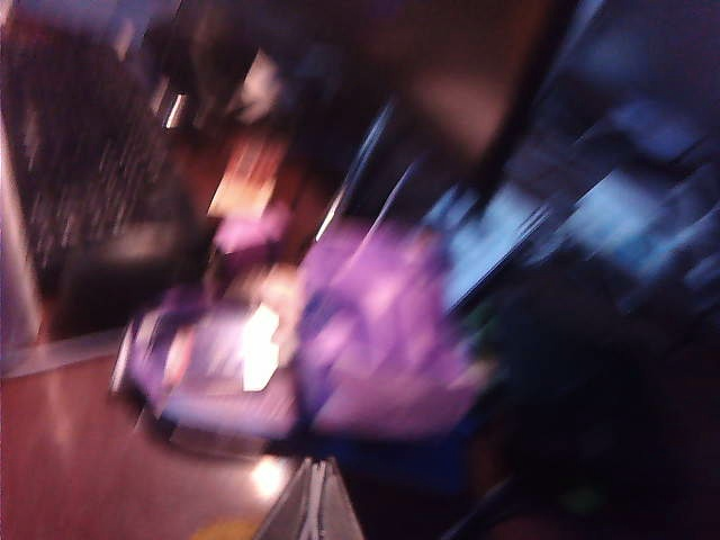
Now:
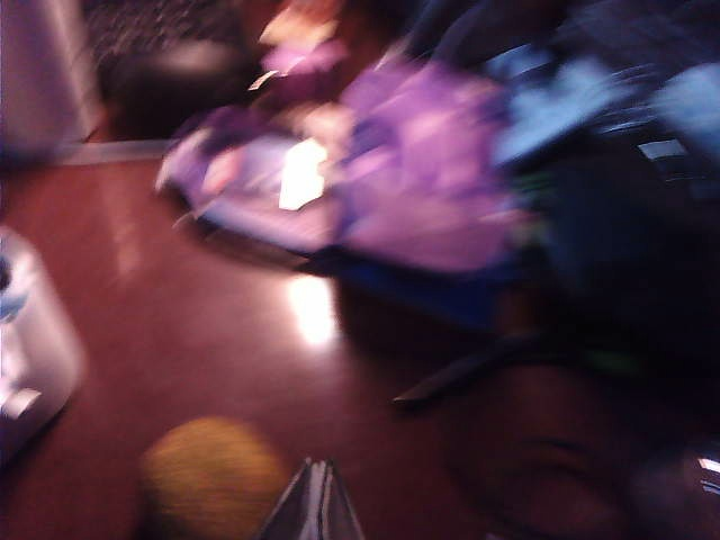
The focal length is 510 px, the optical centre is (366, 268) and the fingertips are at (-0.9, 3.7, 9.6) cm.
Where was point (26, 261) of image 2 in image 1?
out of view
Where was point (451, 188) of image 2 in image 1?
[417, 357]
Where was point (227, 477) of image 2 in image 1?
out of view
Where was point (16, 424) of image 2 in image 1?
out of view
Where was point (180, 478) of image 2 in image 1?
out of view
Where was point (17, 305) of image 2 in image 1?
out of view
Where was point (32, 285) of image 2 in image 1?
out of view
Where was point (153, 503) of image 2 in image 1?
out of view
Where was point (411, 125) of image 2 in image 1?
[371, 297]
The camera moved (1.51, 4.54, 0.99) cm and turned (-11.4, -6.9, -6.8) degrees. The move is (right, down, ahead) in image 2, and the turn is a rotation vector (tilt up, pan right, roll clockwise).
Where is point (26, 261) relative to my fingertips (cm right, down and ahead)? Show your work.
In image 1: out of view, so can't triangulate
Depth by eye: about 21.3 cm
Right of the camera = (x - centre x) * depth / focal length = (26 - 366) * 21.3 / 510 = -14.2 cm
Down from the camera = (y - centre y) * depth / focal length = (261 - 268) * 21.3 / 510 = -0.3 cm
Offset = (right, down, depth) - fingertips = (-14.2, -0.3, 21.3) - (-0.9, 3.7, 9.6) = (-13.3, -4.0, 11.7) cm
If I closed now, would that point be between the fingertips? no
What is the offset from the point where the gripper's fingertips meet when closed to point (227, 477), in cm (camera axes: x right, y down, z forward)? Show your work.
In image 1: out of view, so can't triangulate
Depth by eye: about 21.0 cm
Right of the camera = (x - centre x) * depth / focal length = (227 - 366) * 21.0 / 510 = -5.7 cm
Down from the camera = (y - centre y) * depth / focal length = (477 - 268) * 21.0 / 510 = 8.6 cm
Offset = (right, down, depth) - fingertips = (-5.7, 8.6, 21.0) - (-0.9, 3.7, 9.6) = (-4.8, 4.9, 11.4) cm
If I closed now, would that point be between the fingertips? no
